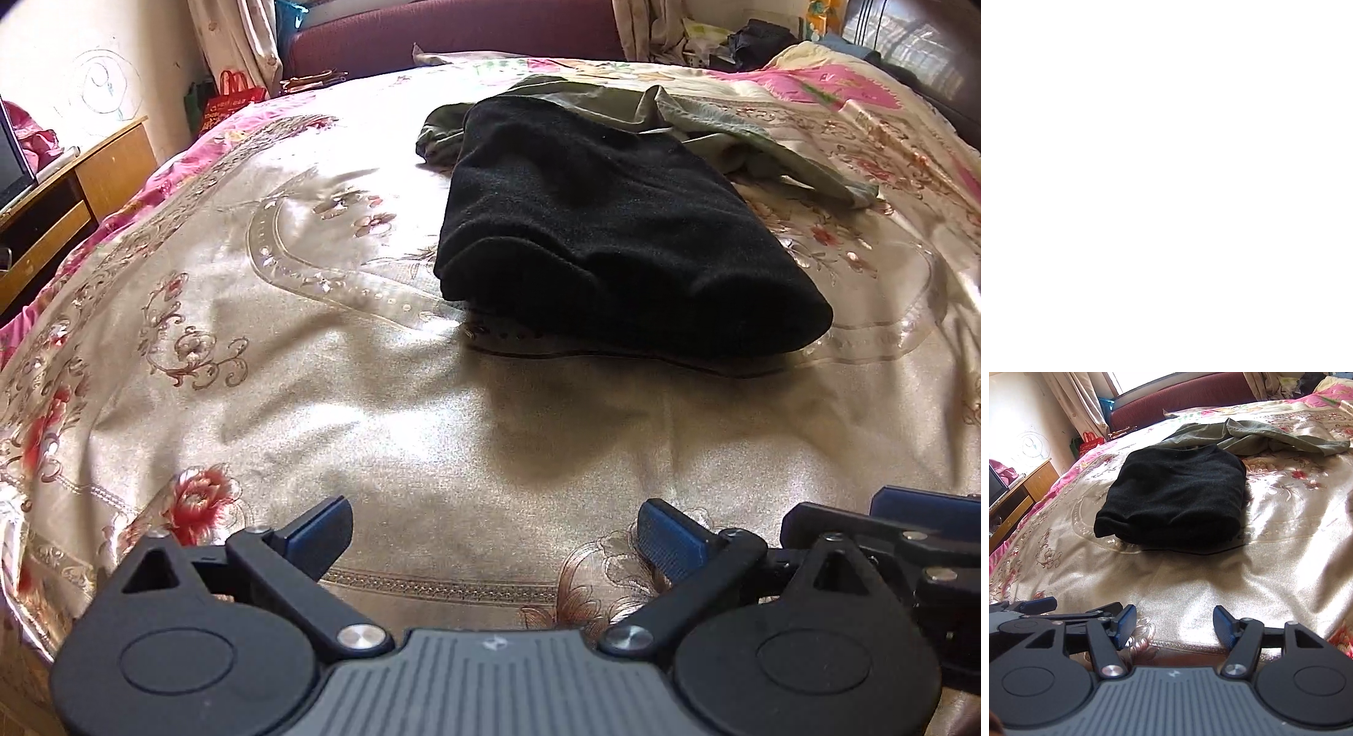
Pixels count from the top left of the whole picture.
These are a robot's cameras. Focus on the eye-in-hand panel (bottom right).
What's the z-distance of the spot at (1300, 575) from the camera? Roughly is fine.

approx. 17 centimetres

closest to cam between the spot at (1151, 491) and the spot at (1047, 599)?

the spot at (1047, 599)

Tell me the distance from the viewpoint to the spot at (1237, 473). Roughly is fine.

approx. 29 centimetres

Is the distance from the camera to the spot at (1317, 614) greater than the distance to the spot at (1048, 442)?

nope

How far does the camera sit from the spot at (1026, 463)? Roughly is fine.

approx. 155 centimetres

